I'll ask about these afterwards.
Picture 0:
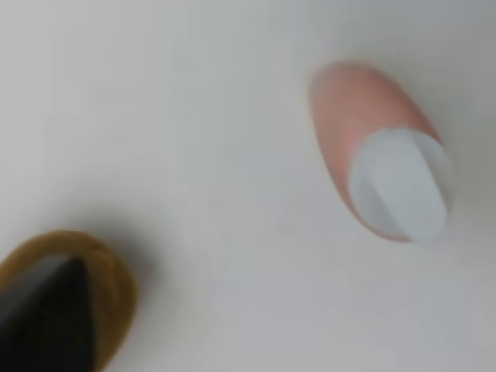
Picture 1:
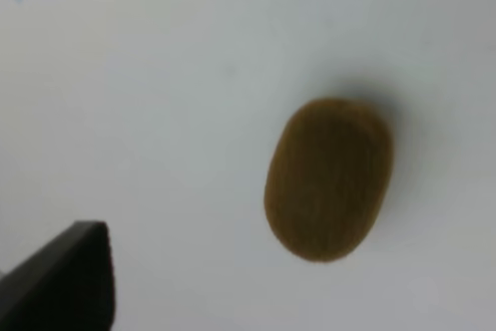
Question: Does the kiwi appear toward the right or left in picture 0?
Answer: left

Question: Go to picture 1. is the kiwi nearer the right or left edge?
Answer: right

